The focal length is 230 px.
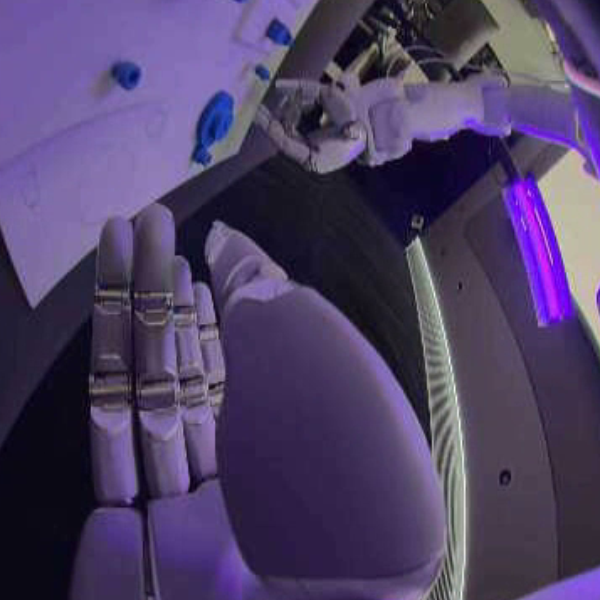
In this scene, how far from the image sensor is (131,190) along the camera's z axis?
0.588 ft

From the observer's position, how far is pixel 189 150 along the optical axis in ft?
0.788

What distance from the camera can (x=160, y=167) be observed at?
0.204 meters

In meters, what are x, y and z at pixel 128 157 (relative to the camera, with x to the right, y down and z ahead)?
(-0.143, -0.107, 0.149)

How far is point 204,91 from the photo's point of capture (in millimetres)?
192

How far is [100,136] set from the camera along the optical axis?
0.107 meters

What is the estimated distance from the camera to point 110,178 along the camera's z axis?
0.140 metres

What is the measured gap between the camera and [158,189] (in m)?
0.226

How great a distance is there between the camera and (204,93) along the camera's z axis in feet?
0.634

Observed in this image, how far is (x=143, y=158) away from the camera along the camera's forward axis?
170 mm
